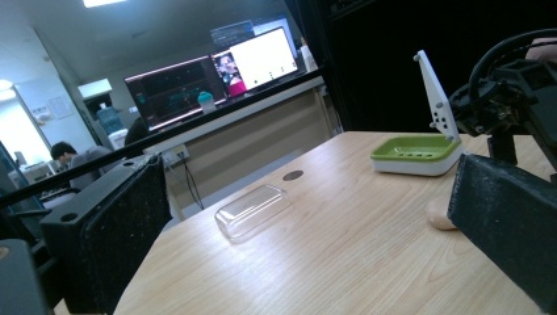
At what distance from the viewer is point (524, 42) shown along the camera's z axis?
0.739 ft

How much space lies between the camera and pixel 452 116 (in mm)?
244

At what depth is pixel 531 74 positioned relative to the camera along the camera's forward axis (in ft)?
0.72

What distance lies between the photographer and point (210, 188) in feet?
5.33
